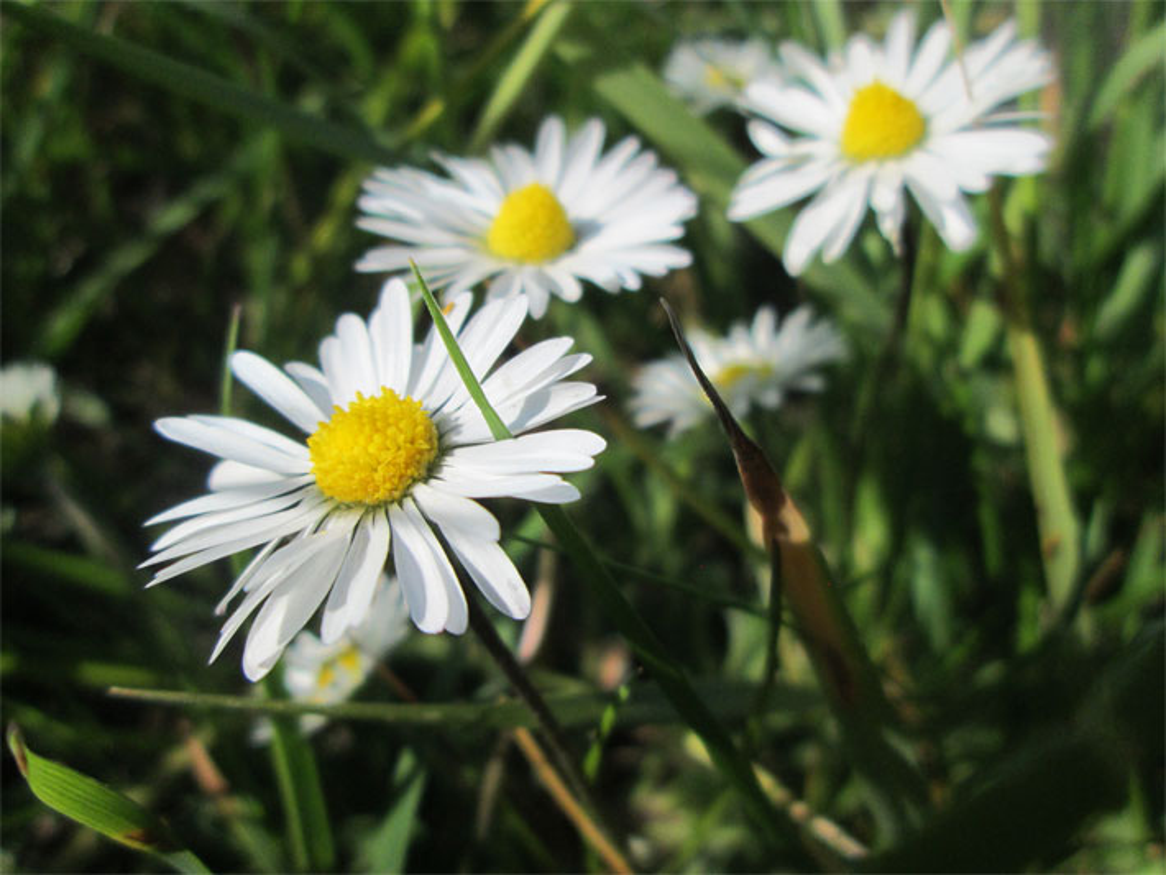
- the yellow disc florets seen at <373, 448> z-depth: 7.7 centimeters
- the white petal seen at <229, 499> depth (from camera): 7.7 centimeters
